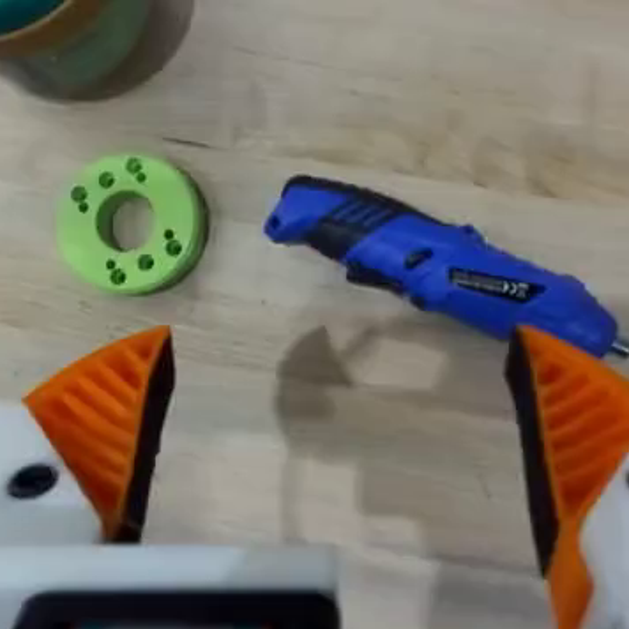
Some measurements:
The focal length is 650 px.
- From this photo, how wide is the green disc?
A: 9.1 centimetres B: 13.3 centimetres
- A: 9.1 centimetres
- From where this photo was taken, how far away is the green disc?
A: 38.9 centimetres B: 56.0 centimetres C: 27.0 centimetres D: 18.8 centimetres
- A: 38.9 centimetres
